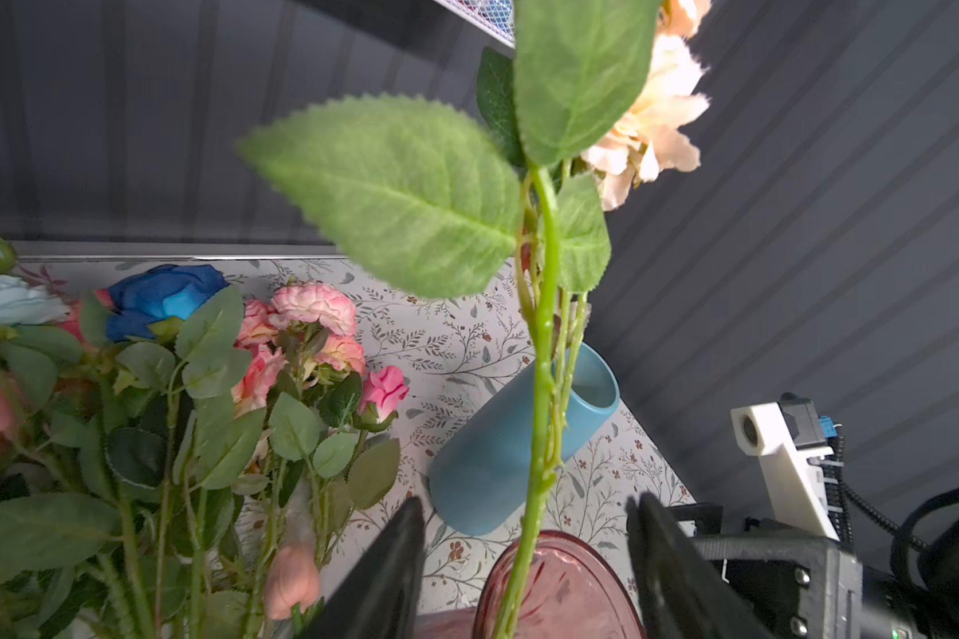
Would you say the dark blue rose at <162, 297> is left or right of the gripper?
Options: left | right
left
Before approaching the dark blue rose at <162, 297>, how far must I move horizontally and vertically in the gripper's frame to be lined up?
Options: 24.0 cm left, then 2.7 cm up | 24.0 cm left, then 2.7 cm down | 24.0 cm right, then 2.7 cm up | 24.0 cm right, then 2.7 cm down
24.0 cm left, then 2.7 cm down
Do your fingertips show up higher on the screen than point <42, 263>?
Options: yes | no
no
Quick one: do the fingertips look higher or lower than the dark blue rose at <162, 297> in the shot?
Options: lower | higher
lower
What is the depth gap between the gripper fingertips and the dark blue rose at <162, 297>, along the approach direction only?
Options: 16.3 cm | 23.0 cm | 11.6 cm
16.3 cm
